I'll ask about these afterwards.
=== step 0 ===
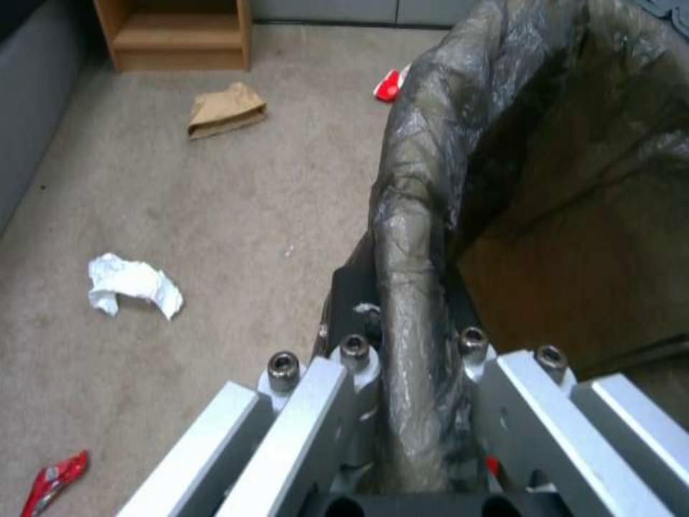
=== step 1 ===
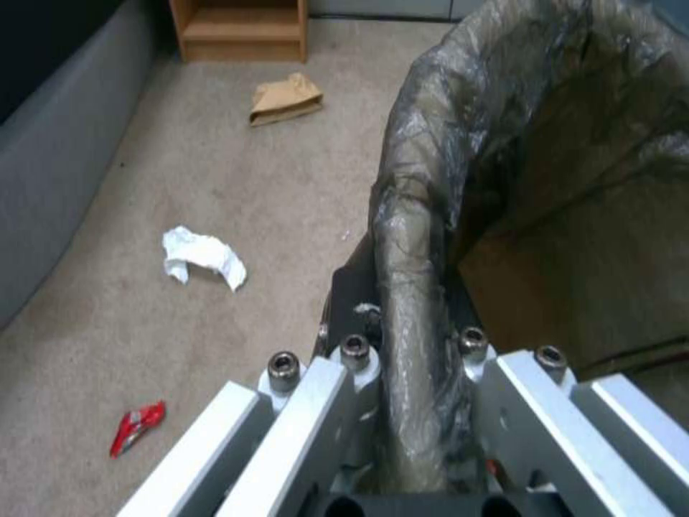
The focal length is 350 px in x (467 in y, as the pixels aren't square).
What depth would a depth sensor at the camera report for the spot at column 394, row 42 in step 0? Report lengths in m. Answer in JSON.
{"answer_m": 1.27}

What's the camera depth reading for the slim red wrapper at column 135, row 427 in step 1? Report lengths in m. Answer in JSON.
{"answer_m": 0.49}

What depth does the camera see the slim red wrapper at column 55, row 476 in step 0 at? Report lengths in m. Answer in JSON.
{"answer_m": 0.45}

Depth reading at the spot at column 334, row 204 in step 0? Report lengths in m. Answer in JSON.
{"answer_m": 0.77}

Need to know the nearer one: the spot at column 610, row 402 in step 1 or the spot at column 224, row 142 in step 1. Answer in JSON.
{"answer": "spot at column 610, row 402 in step 1"}

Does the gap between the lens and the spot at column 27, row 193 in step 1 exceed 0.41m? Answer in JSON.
{"answer": true}

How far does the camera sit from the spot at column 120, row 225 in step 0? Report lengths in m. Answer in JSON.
{"answer_m": 0.70}

